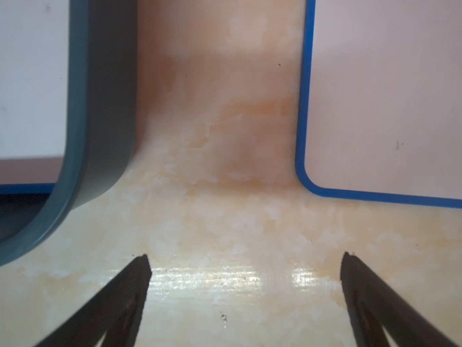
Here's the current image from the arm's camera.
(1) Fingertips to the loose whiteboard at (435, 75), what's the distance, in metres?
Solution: 0.174 metres
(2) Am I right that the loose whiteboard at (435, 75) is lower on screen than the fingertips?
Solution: no
